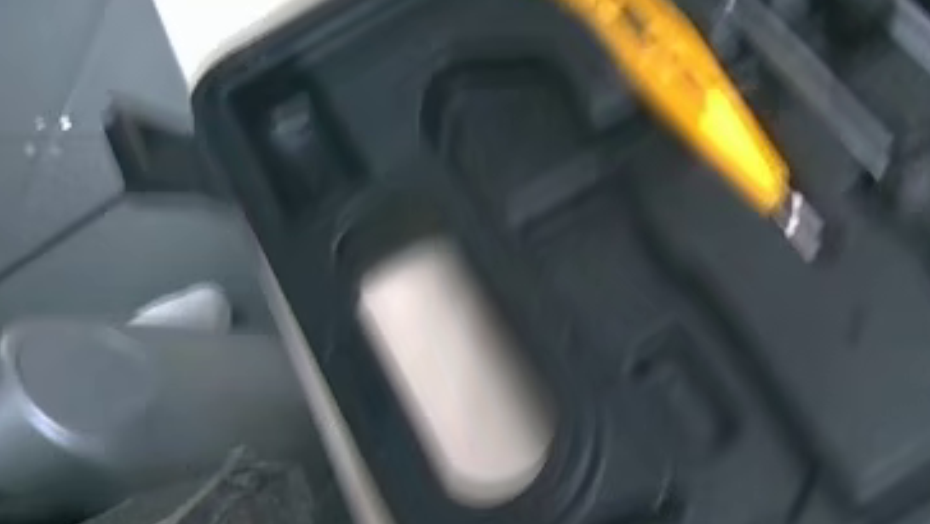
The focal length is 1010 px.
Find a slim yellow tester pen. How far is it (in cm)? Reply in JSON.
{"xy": [660, 47], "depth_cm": 25.0}
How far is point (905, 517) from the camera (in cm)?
20.3
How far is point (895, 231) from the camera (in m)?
0.226
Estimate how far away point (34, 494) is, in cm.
39.4
